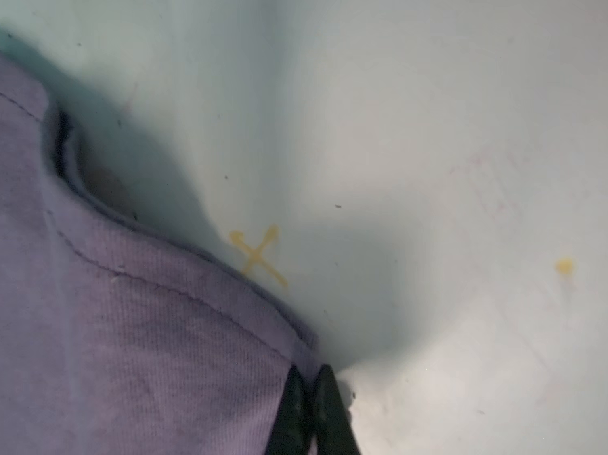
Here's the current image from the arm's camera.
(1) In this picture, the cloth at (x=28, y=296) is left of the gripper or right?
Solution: left
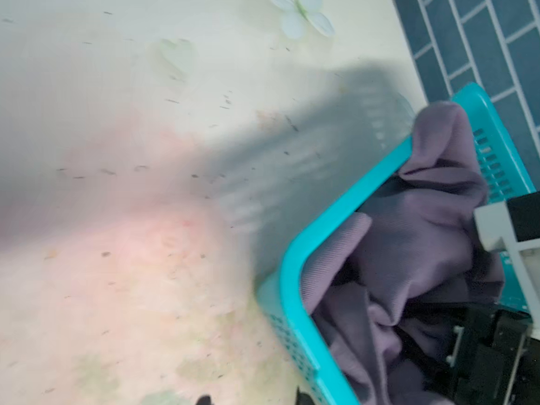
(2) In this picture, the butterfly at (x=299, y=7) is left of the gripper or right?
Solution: right
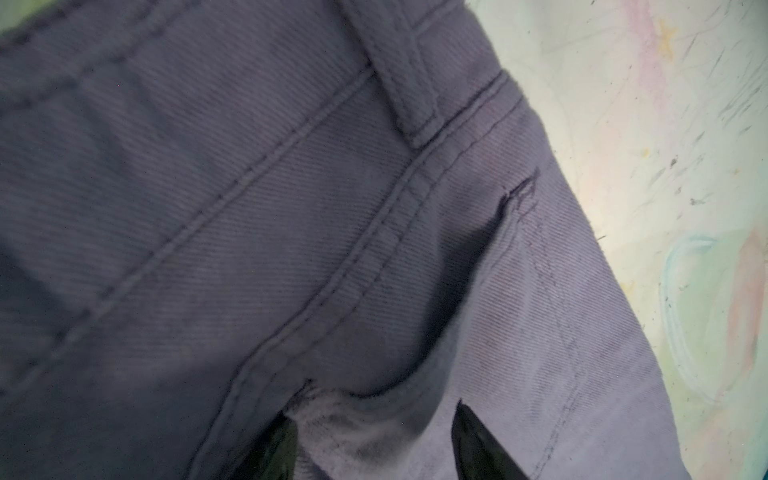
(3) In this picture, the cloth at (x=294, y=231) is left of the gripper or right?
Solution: left
